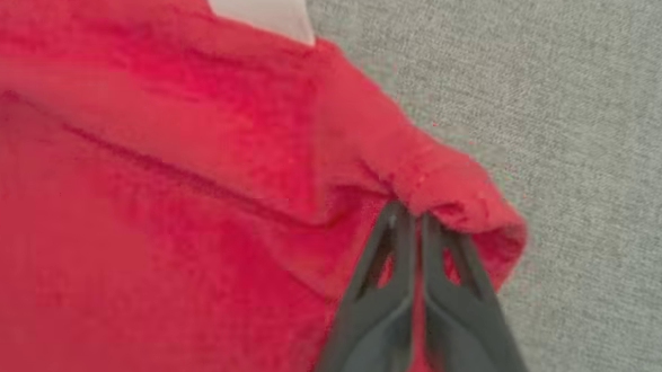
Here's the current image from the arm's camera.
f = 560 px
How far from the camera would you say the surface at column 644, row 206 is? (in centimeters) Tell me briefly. Roughly 16.7 centimeters.
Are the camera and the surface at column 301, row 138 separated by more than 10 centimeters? Yes
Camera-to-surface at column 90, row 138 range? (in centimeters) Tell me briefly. Around 16.3 centimeters.
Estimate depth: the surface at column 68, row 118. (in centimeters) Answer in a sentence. I'd say 16.1 centimeters.
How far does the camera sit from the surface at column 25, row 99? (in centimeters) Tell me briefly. 16.2 centimeters from the camera.
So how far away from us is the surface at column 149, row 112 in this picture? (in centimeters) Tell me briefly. Maybe 16.0 centimeters.
